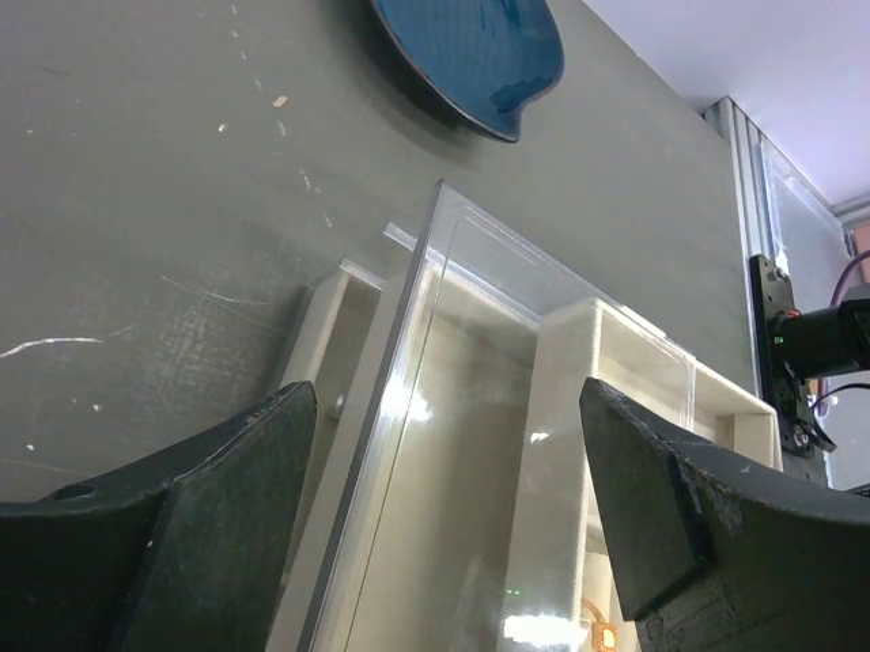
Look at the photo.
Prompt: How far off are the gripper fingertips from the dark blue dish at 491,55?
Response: roughly 0.286 m

